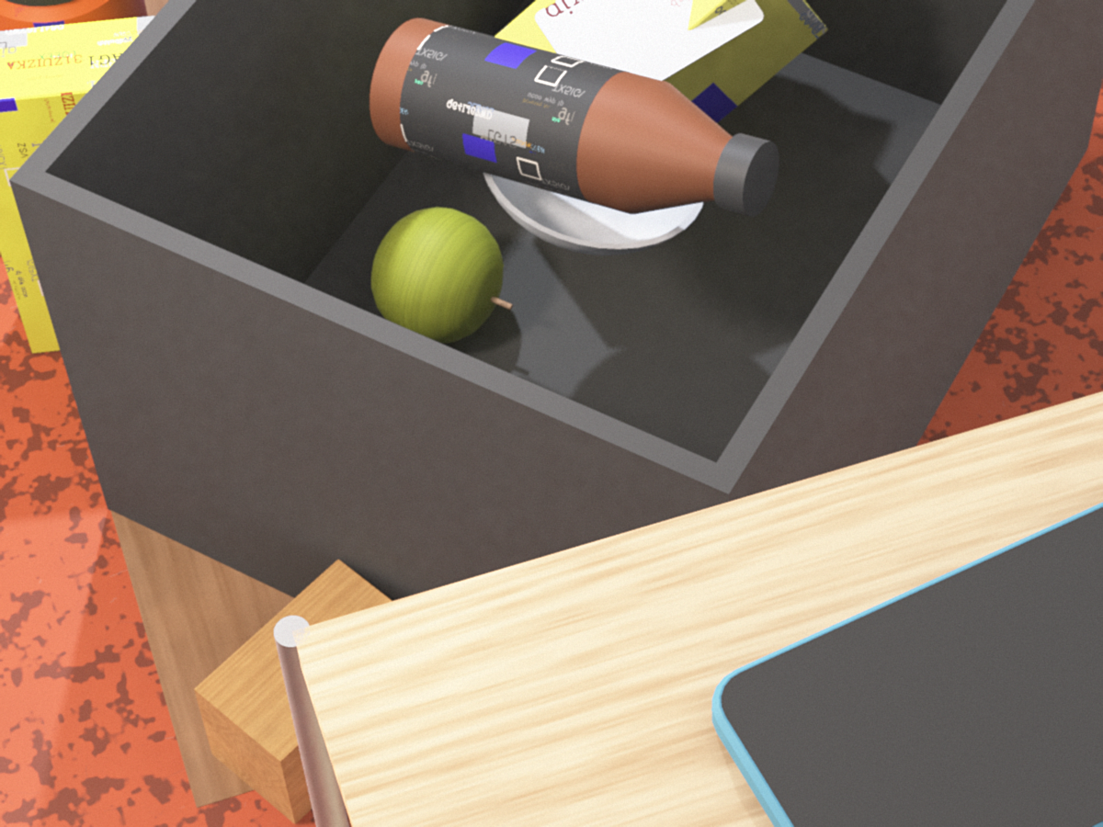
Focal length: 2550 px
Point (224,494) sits 1.055m from the camera.
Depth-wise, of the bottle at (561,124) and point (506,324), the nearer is the bottle at (561,124).
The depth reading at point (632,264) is 1.197m.
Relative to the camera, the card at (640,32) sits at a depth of 1.101m.
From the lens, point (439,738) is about 0.587m away.
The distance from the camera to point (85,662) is 1.080m.
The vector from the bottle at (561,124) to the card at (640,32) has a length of 0.118m.
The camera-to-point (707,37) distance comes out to 1.102m.
